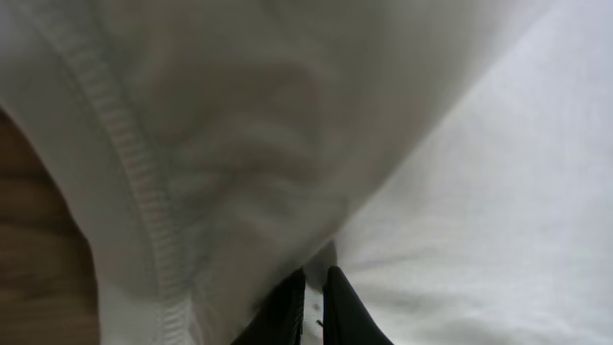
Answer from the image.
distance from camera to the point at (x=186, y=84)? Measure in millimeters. about 78 mm
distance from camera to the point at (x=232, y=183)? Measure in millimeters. about 87 mm
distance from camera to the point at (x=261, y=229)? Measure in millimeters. about 91 mm
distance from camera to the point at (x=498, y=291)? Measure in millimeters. about 122 mm
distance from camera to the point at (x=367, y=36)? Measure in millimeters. about 79 mm
